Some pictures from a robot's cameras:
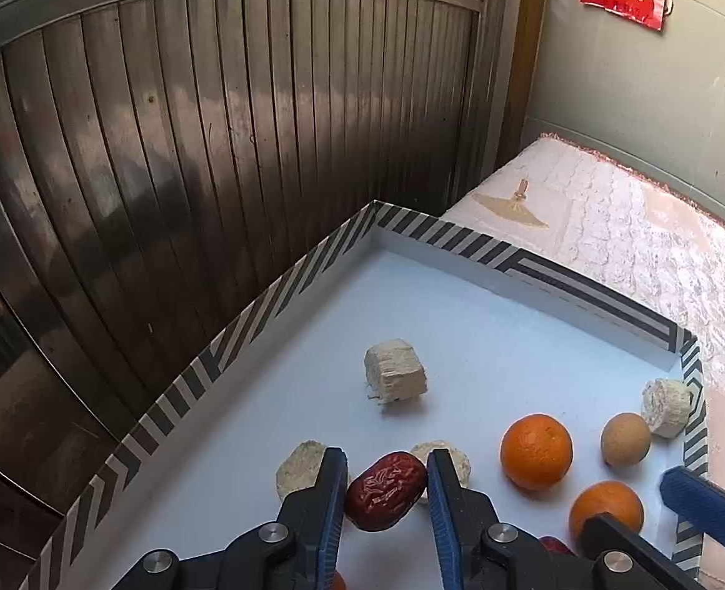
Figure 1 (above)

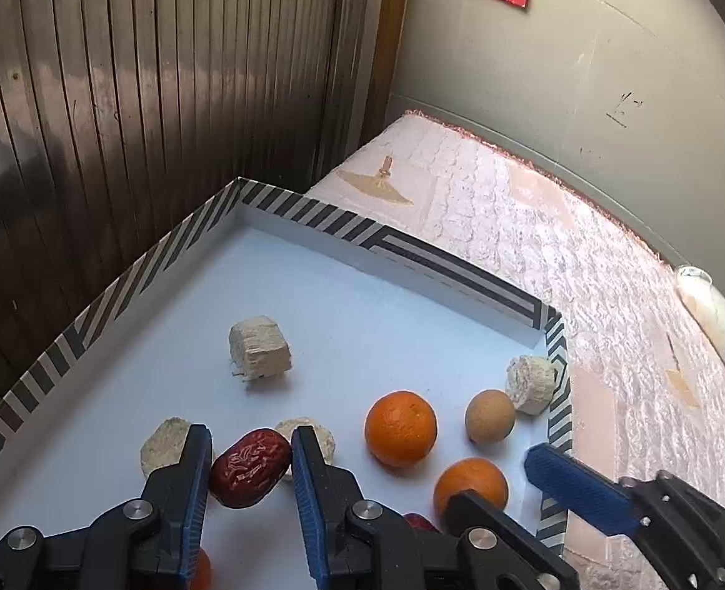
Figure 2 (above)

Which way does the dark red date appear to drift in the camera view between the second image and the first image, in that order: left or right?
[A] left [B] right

B

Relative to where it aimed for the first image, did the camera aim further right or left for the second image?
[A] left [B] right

B

